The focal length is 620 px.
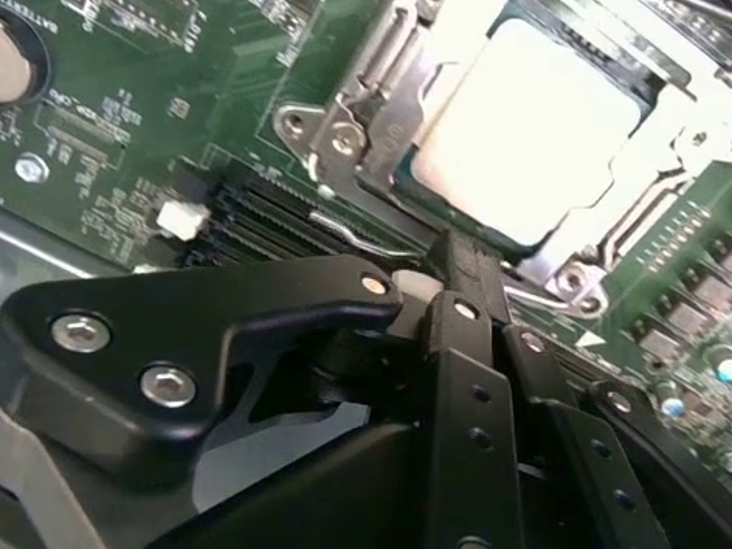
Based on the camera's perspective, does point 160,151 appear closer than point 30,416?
No

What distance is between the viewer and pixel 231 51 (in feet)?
0.48

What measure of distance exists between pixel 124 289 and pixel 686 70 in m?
0.13

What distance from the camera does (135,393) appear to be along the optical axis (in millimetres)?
70

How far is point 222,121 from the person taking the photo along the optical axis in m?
0.16

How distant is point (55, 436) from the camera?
70 millimetres

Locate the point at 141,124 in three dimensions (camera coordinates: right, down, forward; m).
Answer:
(-0.055, -0.037, 0.159)

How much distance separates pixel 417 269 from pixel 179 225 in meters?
0.06

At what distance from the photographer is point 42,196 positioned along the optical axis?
0.17 metres

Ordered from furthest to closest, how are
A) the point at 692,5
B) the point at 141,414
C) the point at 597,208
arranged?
1. the point at 597,208
2. the point at 692,5
3. the point at 141,414

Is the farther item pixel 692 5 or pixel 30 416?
pixel 692 5

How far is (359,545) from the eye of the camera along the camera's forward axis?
0.07 metres

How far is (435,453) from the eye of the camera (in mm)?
75

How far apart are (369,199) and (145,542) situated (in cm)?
10.9

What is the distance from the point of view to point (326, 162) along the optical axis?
155 millimetres

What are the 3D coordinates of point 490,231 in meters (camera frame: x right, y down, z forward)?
(0.033, -0.011, 0.158)

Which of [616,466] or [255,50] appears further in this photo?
[255,50]

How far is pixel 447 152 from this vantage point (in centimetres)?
14.6

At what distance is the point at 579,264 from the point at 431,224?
0.134 feet

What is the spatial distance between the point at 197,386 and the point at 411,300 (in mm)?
58

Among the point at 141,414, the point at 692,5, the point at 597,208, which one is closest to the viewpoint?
the point at 141,414

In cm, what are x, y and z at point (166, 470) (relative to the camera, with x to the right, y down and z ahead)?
(-2.2, 2.2, 7.0)
